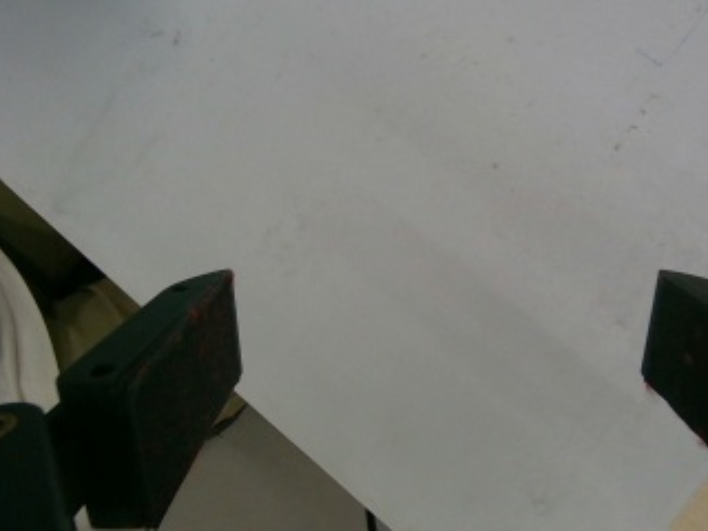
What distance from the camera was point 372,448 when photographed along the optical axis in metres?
0.220

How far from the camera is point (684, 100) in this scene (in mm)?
204

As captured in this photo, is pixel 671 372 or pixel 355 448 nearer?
pixel 671 372

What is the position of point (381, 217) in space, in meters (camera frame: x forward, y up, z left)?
(0.230, 0.023, -0.014)

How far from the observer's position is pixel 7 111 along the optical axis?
0.284 m

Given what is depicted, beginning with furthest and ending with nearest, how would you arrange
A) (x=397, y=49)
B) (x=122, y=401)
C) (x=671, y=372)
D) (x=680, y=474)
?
1. (x=397, y=49)
2. (x=680, y=474)
3. (x=671, y=372)
4. (x=122, y=401)

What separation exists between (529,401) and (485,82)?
150 mm

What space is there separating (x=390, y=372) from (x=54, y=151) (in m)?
0.218

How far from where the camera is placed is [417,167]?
9.02 inches

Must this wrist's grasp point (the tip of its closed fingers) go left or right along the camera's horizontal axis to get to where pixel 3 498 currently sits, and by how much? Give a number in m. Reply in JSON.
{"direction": "left", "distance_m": 0.054}

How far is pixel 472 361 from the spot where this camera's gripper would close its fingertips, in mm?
115

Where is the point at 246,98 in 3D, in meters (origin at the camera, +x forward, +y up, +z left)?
(0.253, 0.086, 0.055)

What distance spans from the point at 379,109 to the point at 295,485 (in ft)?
0.620

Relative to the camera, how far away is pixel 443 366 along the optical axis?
217 millimetres

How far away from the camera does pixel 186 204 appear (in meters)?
0.254

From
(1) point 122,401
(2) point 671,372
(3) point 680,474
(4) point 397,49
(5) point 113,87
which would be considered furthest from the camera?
(5) point 113,87

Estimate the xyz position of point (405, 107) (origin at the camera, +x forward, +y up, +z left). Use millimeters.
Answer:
(233, 77, -26)

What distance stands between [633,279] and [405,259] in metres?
0.102

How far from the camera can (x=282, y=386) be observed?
0.233 meters

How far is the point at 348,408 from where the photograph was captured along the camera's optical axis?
0.737 feet

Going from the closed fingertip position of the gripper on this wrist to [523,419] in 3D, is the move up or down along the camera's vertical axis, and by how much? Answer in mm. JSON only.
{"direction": "down", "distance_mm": 62}

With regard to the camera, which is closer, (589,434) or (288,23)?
(589,434)

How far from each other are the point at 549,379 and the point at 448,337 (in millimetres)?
48

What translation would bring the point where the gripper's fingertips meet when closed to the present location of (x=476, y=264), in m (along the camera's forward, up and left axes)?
(0.107, 0.007, -0.038)

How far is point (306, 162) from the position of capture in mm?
242

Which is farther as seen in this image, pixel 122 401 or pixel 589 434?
pixel 589 434

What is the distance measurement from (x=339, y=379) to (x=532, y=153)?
0.454 feet
